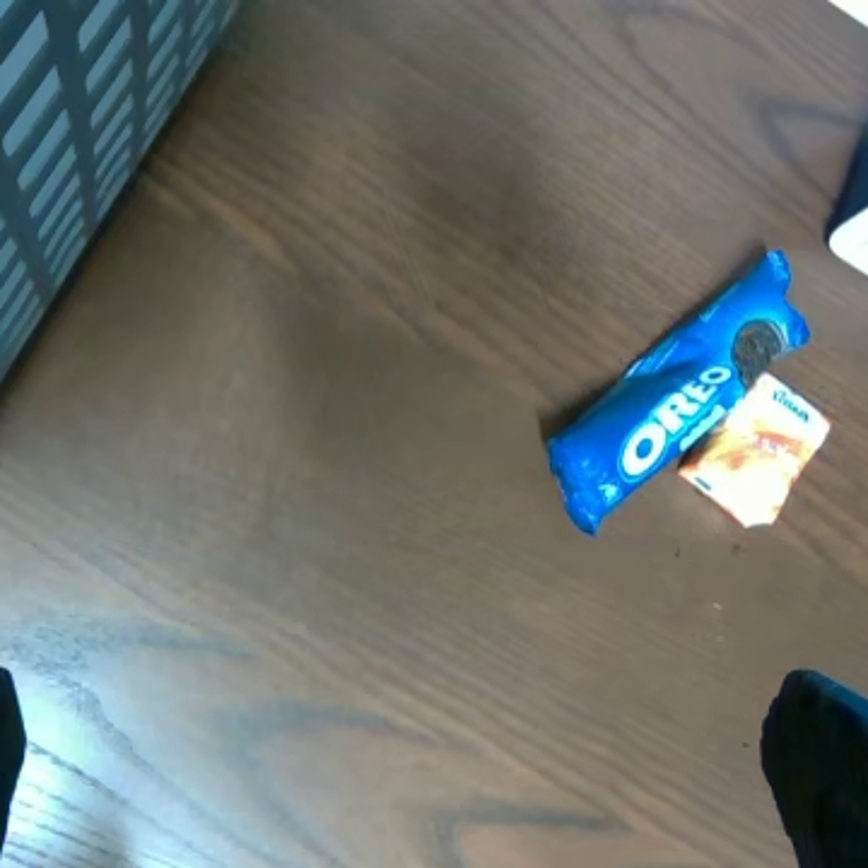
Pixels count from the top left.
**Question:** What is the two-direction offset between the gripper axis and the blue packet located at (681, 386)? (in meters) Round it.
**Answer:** Right by 0.15 meters and down by 0.09 meters

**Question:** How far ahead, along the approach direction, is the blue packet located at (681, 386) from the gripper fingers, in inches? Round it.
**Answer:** 12 inches

